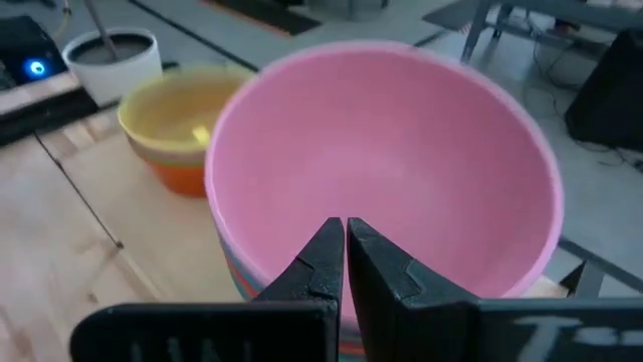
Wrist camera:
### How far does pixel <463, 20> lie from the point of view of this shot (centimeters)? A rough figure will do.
Somewhere near 327 centimeters.

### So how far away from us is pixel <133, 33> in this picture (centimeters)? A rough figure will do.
About 55 centimeters from the camera.

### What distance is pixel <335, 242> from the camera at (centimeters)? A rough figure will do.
Roughly 9 centimeters from the viewpoint.

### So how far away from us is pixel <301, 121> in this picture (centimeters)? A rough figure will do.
It's 19 centimeters away.

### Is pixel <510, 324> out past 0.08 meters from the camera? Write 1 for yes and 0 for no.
0

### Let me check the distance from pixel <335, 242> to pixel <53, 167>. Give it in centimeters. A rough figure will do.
Estimated: 60 centimeters.

